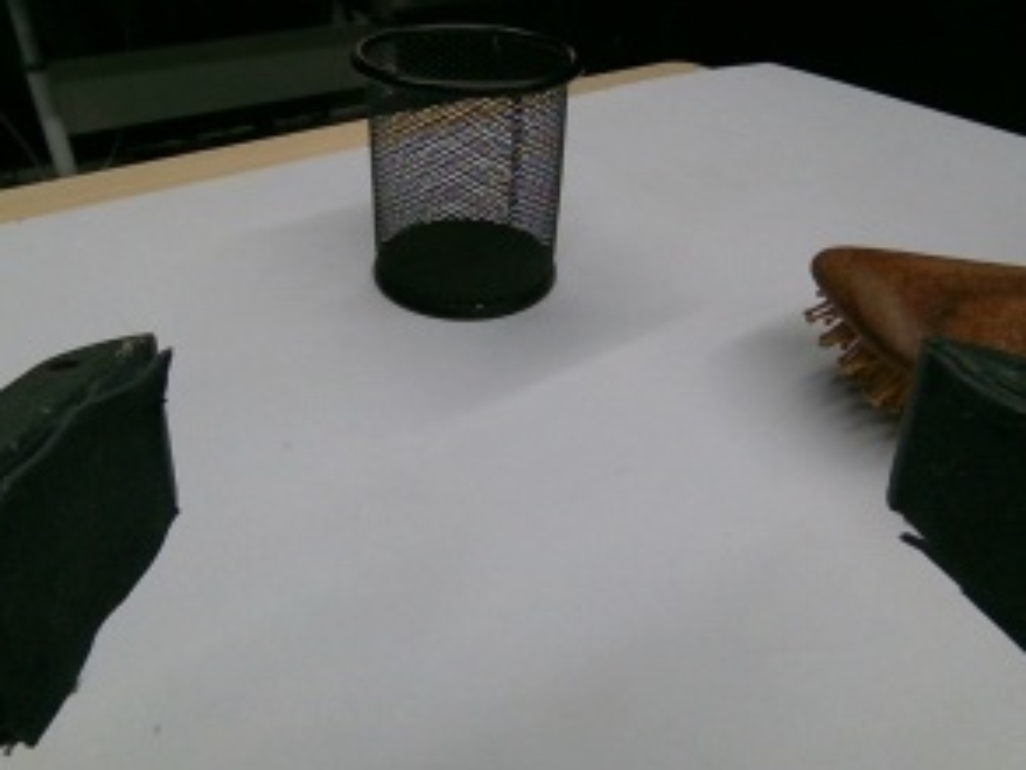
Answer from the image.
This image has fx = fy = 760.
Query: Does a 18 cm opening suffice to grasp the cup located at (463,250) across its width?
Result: Yes
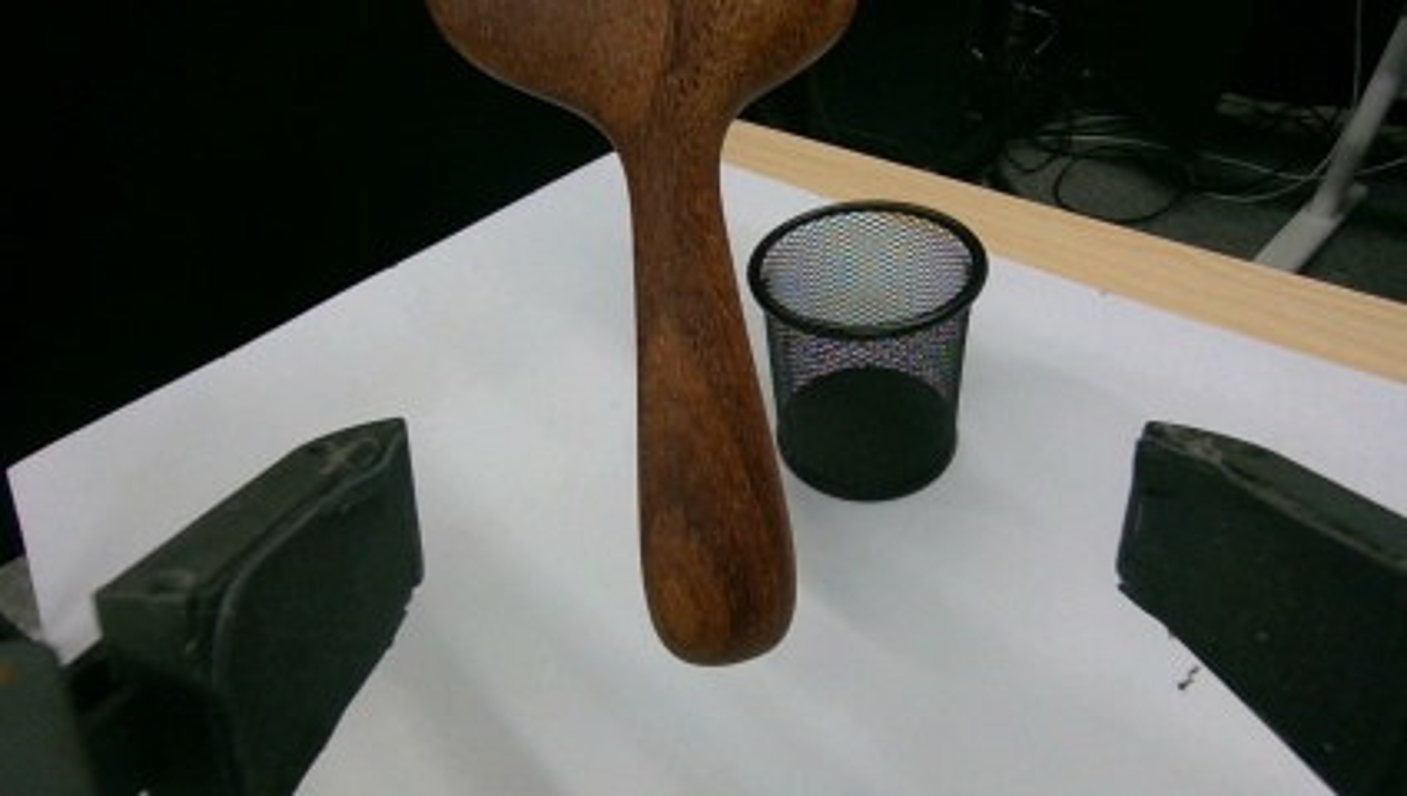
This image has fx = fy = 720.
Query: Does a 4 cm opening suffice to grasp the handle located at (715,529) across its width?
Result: Yes
